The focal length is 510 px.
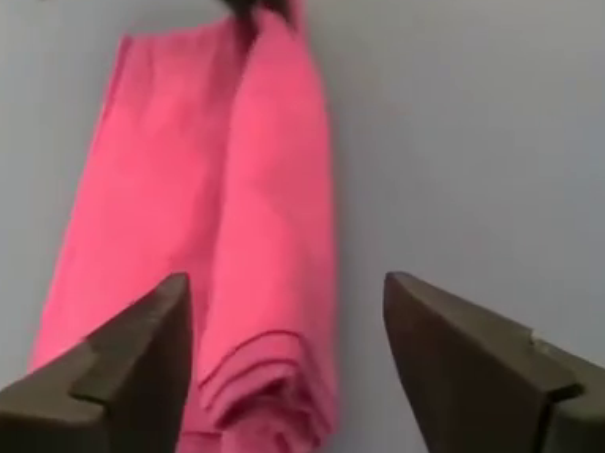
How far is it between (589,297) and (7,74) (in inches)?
12.73

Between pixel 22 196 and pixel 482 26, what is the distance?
0.761 feet

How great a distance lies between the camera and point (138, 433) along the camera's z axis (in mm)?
69

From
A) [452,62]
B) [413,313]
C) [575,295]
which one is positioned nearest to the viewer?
[413,313]

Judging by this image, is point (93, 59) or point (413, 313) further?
point (93, 59)

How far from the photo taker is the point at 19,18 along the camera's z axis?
0.34 m

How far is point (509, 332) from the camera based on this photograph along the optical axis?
8.1cm

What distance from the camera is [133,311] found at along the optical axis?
3.22 inches

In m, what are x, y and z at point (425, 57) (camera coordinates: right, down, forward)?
(0.056, -0.078, 0.243)

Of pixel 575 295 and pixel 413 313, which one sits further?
pixel 575 295

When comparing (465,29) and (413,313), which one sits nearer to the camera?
(413,313)

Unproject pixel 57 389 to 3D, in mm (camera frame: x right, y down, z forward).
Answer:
(-29, 19, 58)

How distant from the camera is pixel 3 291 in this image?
7.70 inches

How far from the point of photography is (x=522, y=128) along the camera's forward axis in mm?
208

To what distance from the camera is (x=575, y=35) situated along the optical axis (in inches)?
9.30

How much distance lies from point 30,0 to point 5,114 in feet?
0.46

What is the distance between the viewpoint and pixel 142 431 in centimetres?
7.1

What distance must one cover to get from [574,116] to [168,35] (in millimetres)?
196

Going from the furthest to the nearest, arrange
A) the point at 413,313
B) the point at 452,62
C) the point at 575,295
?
1. the point at 452,62
2. the point at 575,295
3. the point at 413,313

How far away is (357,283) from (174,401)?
3.93 inches

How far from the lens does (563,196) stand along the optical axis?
0.19 meters

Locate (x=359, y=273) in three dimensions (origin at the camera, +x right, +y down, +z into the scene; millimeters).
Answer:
(19, 16, 180)

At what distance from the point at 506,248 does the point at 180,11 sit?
236 millimetres
